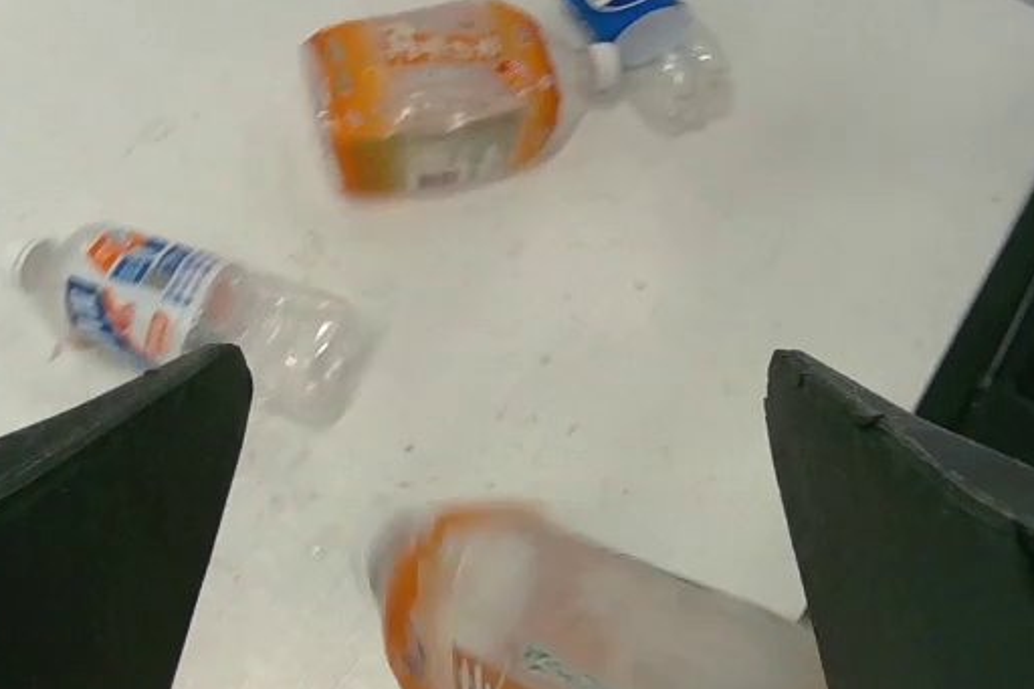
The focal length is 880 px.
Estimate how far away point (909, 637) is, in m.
0.093
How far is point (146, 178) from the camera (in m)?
0.557
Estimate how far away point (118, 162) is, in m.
0.562
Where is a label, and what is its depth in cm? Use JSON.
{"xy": [138, 285], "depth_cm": 45.1}
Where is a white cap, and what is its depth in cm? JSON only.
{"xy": [600, 53], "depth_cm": 57.7}
